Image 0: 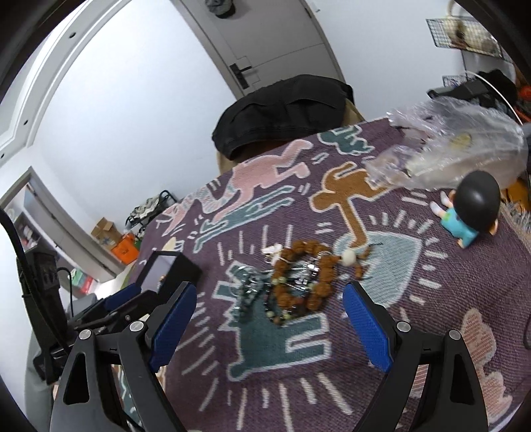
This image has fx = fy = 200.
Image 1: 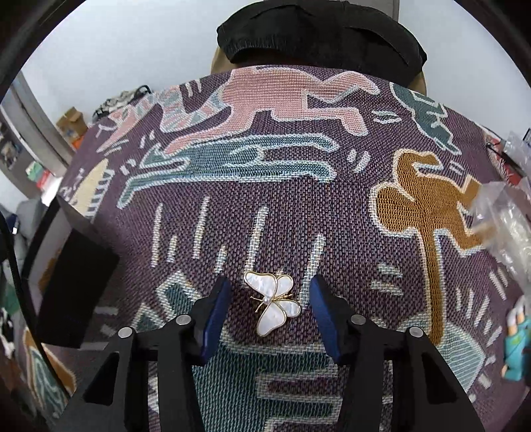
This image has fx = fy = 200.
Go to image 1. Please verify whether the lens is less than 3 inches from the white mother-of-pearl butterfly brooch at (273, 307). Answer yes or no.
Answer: no
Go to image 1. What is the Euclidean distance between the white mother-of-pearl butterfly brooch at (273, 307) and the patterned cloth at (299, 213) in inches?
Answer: 2.7
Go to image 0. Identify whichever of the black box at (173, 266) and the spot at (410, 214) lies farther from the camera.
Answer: black box at (173, 266)
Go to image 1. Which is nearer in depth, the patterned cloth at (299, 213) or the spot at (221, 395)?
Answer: spot at (221, 395)
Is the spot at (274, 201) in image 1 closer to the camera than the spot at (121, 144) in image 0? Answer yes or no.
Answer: yes
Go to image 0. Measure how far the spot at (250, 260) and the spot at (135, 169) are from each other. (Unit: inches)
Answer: 76.4
